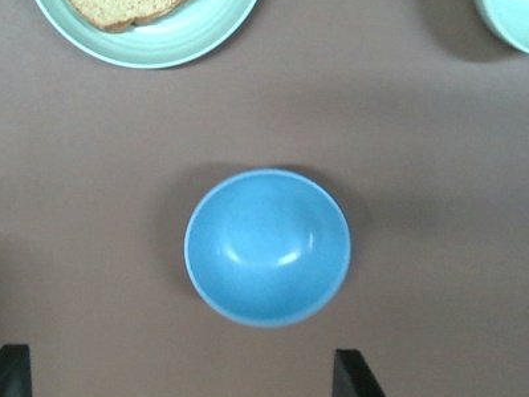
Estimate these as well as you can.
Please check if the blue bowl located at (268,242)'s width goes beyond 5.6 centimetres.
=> yep
